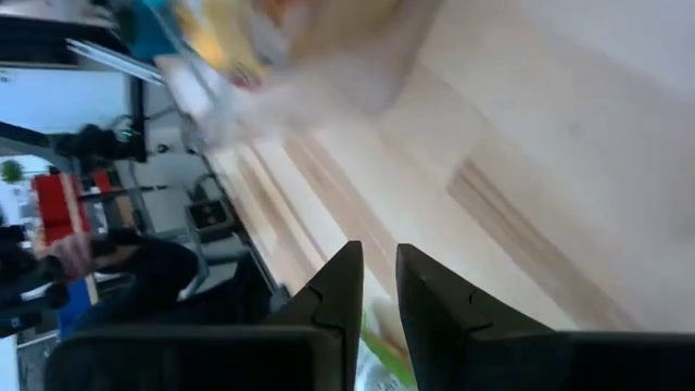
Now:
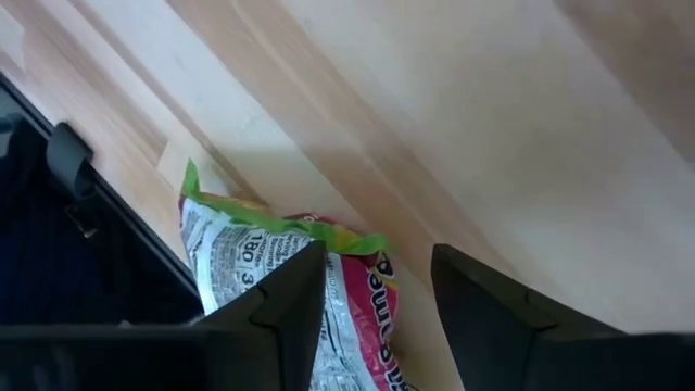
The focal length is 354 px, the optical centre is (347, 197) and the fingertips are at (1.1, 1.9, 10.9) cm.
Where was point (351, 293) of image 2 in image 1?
out of view
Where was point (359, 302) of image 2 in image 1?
out of view
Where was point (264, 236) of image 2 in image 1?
[397, 382]
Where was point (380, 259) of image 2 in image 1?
out of view
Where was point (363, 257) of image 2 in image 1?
out of view
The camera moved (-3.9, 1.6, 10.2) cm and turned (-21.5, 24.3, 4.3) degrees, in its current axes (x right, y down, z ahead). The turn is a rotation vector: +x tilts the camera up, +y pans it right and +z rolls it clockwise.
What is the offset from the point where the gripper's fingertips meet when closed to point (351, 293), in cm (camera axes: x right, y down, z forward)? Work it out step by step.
Same point in image 1: out of view, so can't triangulate
Estimated depth: about 11.2 cm
Right of the camera = (x - centre x) * depth / focal length = (351 - 347) * 11.2 / 354 = 0.1 cm
Down from the camera = (y - centre y) * depth / focal length = (293 - 197) * 11.2 / 354 = 3.0 cm
From the fingertips = (right, down, depth) - fingertips = (0.1, 3.0, 11.2) - (1.1, 1.9, 10.9) = (-1.0, 1.1, 0.3) cm
Would closing now pinch that exact spot? maybe
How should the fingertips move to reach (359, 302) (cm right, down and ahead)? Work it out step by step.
Same point in image 1: out of view, so can't triangulate
Estimated depth: about 11.2 cm
Right of the camera = (x - centre x) * depth / focal length = (359 - 347) * 11.2 / 354 = 0.4 cm
Down from the camera = (y - centre y) * depth / focal length = (302 - 197) * 11.2 / 354 = 3.3 cm
From the fingertips = (right, down, depth) - fingertips = (0.4, 3.3, 11.2) - (1.1, 1.9, 10.9) = (-0.7, 1.4, 0.3) cm
Would closing now pinch that exact spot? maybe
